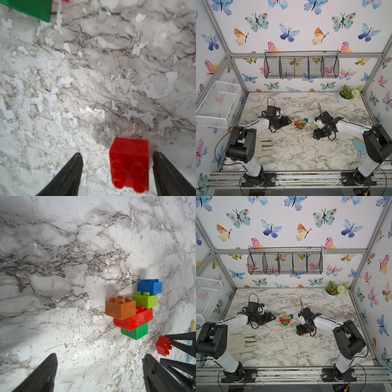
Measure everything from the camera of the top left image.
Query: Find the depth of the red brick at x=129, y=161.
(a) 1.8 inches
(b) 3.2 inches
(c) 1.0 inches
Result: (b)
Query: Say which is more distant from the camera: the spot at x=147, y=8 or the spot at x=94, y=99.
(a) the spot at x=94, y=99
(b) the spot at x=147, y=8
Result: (a)
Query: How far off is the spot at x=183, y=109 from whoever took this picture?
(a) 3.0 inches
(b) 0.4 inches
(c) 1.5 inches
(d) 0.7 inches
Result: (a)
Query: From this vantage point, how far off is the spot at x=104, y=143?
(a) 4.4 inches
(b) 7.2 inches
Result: (a)
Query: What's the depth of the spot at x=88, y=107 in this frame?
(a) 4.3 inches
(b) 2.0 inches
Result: (a)
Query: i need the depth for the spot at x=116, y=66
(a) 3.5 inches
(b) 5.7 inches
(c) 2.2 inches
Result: (a)
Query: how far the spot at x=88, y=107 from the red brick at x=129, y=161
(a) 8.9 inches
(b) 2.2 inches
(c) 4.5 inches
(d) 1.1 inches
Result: (b)
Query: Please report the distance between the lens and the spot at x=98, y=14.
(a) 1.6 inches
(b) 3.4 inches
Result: (b)
